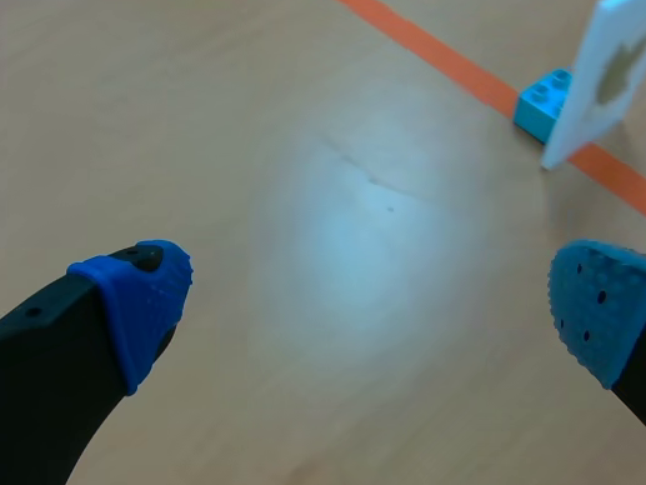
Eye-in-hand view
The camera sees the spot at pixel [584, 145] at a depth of 25.4 cm.
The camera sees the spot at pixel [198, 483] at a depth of 19.4 cm.
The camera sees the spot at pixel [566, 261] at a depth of 10.2 cm.
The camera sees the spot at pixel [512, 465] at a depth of 18.6 cm.
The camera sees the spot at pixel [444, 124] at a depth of 27.0 cm.
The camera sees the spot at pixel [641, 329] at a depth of 8.3 cm.
